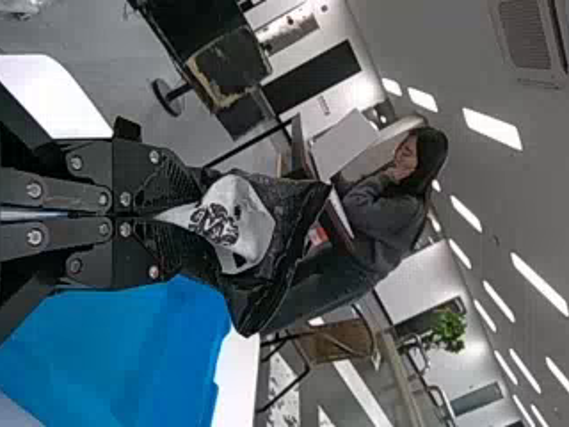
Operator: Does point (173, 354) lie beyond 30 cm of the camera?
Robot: Yes
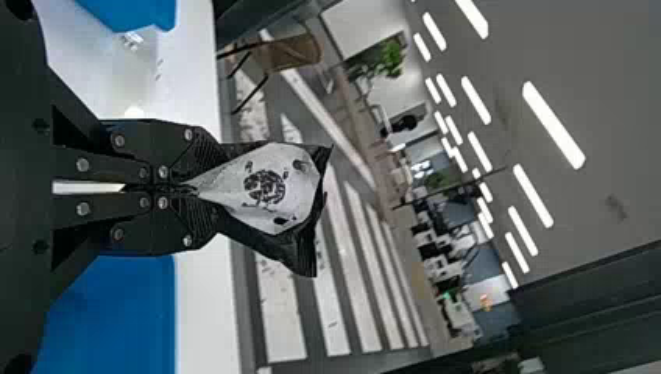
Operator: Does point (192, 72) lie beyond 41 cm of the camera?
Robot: Yes
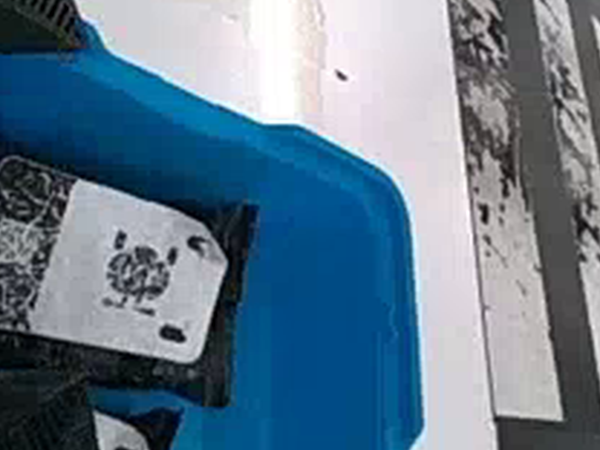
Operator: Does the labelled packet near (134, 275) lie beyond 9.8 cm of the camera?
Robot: Yes
